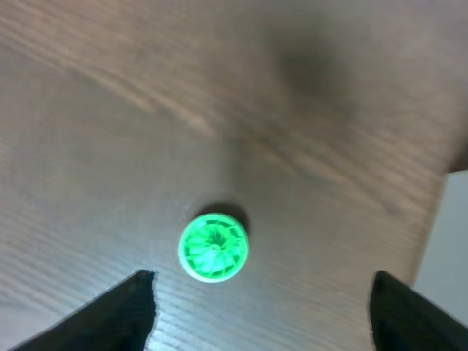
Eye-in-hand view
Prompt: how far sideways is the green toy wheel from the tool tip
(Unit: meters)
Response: Left 0.033 m.

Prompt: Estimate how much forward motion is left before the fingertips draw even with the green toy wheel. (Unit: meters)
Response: 0.120 m.

